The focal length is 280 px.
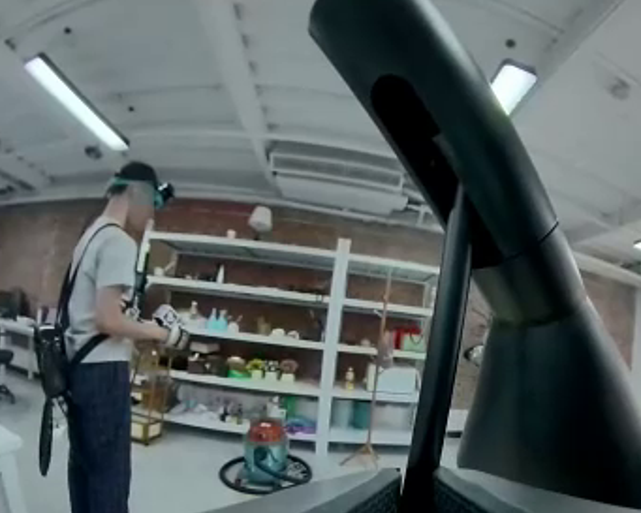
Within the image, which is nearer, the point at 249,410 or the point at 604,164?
the point at 604,164

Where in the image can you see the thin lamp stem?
[442, 346]

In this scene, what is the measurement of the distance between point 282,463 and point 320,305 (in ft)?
4.522

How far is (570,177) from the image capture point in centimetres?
200.8

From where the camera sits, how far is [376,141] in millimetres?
2578

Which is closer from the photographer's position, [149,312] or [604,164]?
[604,164]

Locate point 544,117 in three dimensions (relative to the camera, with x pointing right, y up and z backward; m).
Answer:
(1.491, 1.131, -1.623)

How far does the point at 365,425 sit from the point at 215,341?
70.49 inches

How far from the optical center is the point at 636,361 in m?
2.364

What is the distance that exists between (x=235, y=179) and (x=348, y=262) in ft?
6.041

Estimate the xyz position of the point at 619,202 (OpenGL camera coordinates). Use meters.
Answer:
(2.925, 0.812, -1.934)

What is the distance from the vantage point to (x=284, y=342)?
2480 millimetres

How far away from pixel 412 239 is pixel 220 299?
7.306 feet

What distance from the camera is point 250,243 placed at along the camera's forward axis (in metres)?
2.712

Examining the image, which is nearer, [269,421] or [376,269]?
[269,421]

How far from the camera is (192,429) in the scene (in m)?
2.470

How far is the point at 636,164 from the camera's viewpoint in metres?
1.464

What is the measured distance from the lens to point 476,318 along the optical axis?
2912 millimetres
